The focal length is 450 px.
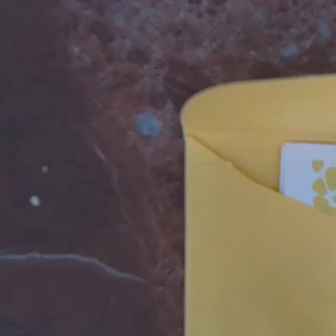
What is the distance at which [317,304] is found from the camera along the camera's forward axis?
90 mm

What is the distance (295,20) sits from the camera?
9.7 centimetres

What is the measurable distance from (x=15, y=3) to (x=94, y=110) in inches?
0.96

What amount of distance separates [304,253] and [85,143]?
0.165 ft

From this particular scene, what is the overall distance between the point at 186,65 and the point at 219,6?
0.014m

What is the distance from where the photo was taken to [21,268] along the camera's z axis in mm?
107

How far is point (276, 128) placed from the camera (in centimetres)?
9.3

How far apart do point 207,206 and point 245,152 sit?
1.3 centimetres

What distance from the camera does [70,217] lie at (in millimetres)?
105

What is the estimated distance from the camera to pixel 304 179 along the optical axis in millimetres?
92

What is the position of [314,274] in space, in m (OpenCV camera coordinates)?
(0.030, 0.021, 0.090)

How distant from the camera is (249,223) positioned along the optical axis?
9.4cm

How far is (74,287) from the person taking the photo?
104 millimetres

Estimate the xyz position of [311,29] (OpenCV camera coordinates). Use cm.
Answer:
(3.1, -2.8, 9.6)

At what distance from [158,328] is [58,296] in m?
0.021

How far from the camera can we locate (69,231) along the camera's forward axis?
4.14 inches

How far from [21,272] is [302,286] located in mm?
58

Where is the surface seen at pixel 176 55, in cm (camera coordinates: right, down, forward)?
(0.3, -2.2, 10.2)
